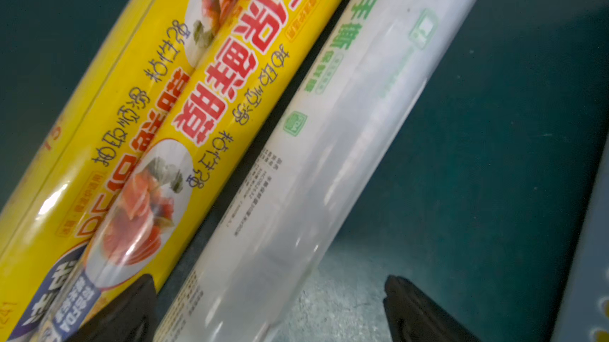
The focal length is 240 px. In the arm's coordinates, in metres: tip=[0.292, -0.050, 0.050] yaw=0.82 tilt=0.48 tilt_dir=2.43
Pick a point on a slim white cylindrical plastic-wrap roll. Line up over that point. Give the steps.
Slim white cylindrical plastic-wrap roll: pixel (349, 108)
Where the gripper would land: (273, 289)
Offset right in the image ≈ 0.030 m
Offset up in the image ≈ 0.066 m
Image right, in the arm's axes = (cos(yaw), sin(yaw)) = (cos(0.82), sin(0.82)) = (0.682, 0.731)
Image up, in the arm's axes = (-sin(yaw), cos(yaw)) = (-0.731, 0.682)
Move = offset right × image right + offset up × image up = 0.030 × (0.682, 0.731) + 0.066 × (-0.731, 0.682) = (-0.028, 0.067) m
Target = tip + move = (0.292, -0.050) + (-0.028, 0.067) = (0.264, 0.017) m
Distance to move = √((-0.028)² + 0.067²) = 0.073 m
Lined up to begin with (within 0.02 m)? 0.073 ≥ 0.02, so no
